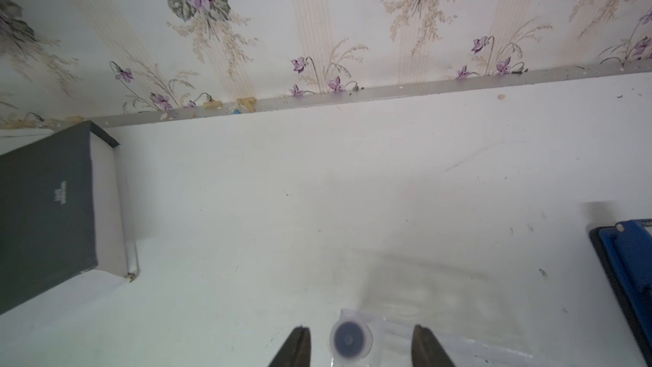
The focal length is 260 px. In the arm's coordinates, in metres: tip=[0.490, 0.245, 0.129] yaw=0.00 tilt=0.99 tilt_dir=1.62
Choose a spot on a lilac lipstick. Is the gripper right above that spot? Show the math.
Lilac lipstick: at (350, 340)
Going straight down, the gripper lands at: (360, 342)
Gap right in the image ≈ -0.004 m
Gap up in the image ≈ 0.000 m
Image right, in the arm's axes = (cos(yaw), sin(yaw)) = (cos(0.00), sin(0.00)) = (1.000, 0.000)
Image up, in the arm's axes = (-sin(yaw), cos(yaw)) = (0.000, 1.000)
Move = gap right × image right + gap up × image up = -0.004 × (1.000, 0.000) + 0.000 × (0.000, 1.000) = (-0.004, 0.000) m
Goal = tip + move = (0.490, 0.245) + (-0.004, 0.000) = (0.486, 0.245) m
Length of the move = √((-0.004)² + 0.000²) = 0.004 m
Lined up (within 0.02 m)? 0.004 < 0.02, so yes
